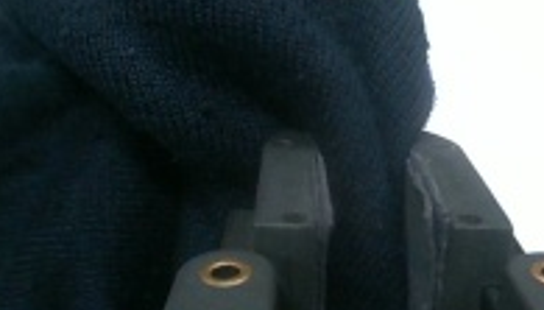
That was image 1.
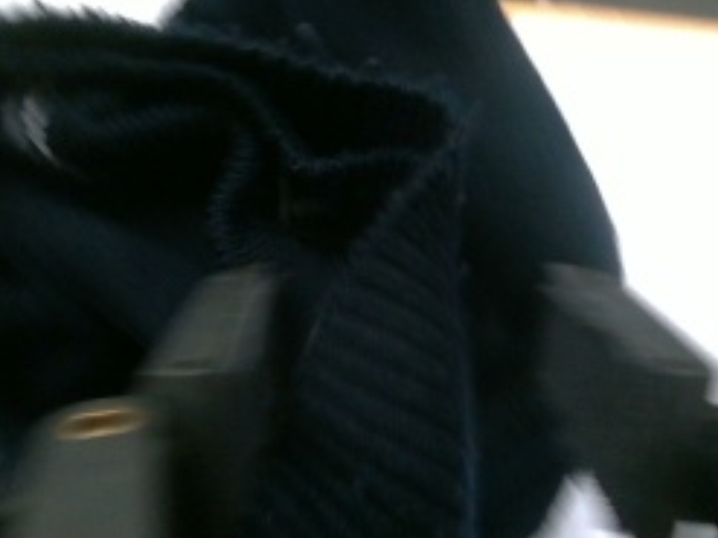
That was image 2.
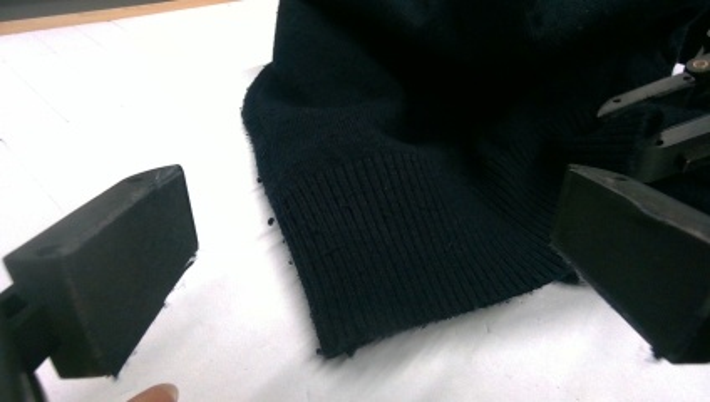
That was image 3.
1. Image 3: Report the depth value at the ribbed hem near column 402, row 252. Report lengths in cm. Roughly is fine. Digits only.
14
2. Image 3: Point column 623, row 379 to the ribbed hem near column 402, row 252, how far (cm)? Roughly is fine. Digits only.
9
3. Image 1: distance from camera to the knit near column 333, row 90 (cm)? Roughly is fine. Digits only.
10
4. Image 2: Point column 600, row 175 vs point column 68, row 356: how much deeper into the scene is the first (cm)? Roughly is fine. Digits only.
16
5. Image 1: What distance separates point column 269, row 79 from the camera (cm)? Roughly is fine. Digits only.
10
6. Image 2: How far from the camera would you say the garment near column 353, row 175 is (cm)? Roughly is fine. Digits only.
12
